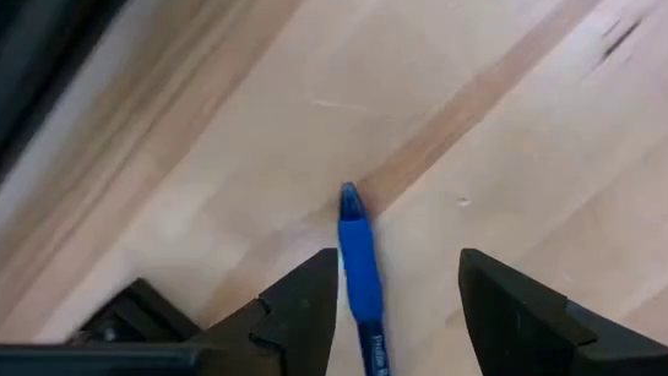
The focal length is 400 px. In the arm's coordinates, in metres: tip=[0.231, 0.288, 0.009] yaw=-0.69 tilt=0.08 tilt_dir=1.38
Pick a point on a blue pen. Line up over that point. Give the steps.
Blue pen: at (365, 287)
Where the gripper would land: (403, 243)
Gap right in the picture ≈ -0.012 m
Gap up in the picture ≈ -0.012 m
Picture right, in the arm's axes = (cos(yaw), sin(yaw)) = (cos(-0.69), sin(-0.69)) = (0.771, -0.637)
Picture up, in the arm's axes = (-sin(yaw), cos(yaw)) = (0.637, 0.771)
Move = gap right × picture right + gap up × picture up = -0.012 × (0.771, -0.637) + (-0.012) × (0.637, 0.771) = (-0.017, -0.002) m
New position = tip + move = (0.231, 0.288) + (-0.017, -0.002) = (0.214, 0.286) m
Length of the move = √((-0.017)² + (-0.002)²) = 0.017 m
Lined up to begin with (within 0.02 m)? 0.017 < 0.02, so yes
